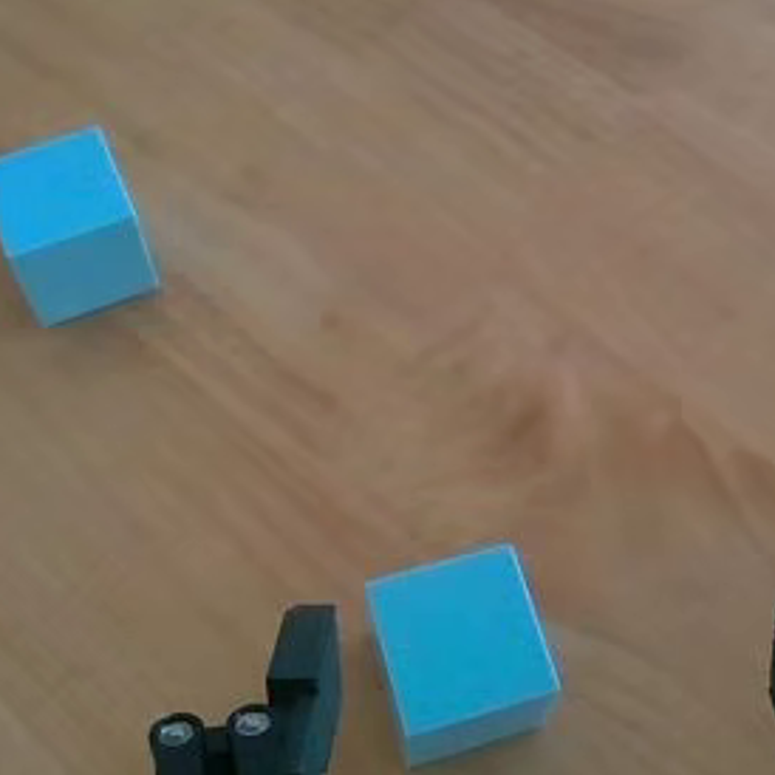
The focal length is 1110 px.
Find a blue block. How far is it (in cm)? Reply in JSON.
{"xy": [465, 654], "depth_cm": 20.7}
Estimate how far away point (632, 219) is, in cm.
30.3
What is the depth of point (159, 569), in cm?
24.3
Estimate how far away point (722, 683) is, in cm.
23.7
